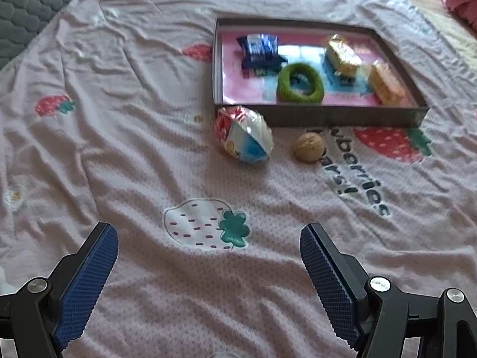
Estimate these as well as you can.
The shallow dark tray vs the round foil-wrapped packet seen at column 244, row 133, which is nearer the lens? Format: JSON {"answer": "round foil-wrapped packet"}
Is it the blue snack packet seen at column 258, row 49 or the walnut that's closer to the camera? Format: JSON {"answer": "walnut"}
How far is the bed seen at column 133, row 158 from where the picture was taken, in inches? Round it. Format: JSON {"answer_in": 12}
